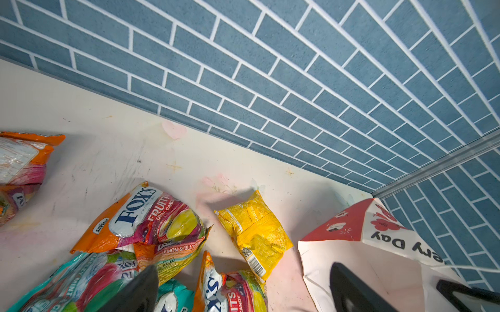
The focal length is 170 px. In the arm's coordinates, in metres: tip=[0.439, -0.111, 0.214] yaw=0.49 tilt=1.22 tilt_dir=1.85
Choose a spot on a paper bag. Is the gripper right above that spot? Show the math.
Paper bag: at (363, 239)
Going straight down, the gripper lands at: (171, 302)
Error right in the image ≈ 0.251 m
Error up in the image ≈ 0.073 m
Image right, in the arm's axes = (cos(yaw), sin(yaw)) = (cos(0.49), sin(0.49)) = (0.882, 0.471)
Image up, in the arm's axes = (-sin(yaw), cos(yaw)) = (-0.471, 0.882)
Move = error right × image right + error up × image up = 0.251 × (0.882, 0.471) + 0.073 × (-0.471, 0.882) = (0.187, 0.183) m
New position = tip + move = (0.439, -0.111) + (0.187, 0.183) = (0.626, 0.072) m
Distance to move = √(0.187² + 0.183²) = 0.262 m
Lined up (within 0.02 m)? 0.262 ≥ 0.02, so no
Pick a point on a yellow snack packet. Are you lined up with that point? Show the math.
Yellow snack packet: at (252, 225)
Going straight down, the gripper lands at: (171, 302)
Error right in the image ≈ 0.112 m
Error up in the image ≈ 0.106 m
Image right, in the arm's axes = (cos(yaw), sin(yaw)) = (cos(0.49), sin(0.49)) = (0.882, 0.471)
Image up, in the arm's axes = (-sin(yaw), cos(yaw)) = (-0.471, 0.882)
Move = error right × image right + error up × image up = 0.112 × (0.882, 0.471) + 0.106 × (-0.471, 0.882) = (0.049, 0.146) m
New position = tip + move = (0.439, -0.111) + (0.049, 0.146) = (0.488, 0.035) m
Distance to move = √(0.049² + 0.146²) = 0.154 m
Lined up (within 0.02 m)? 0.154 ≥ 0.02, so no
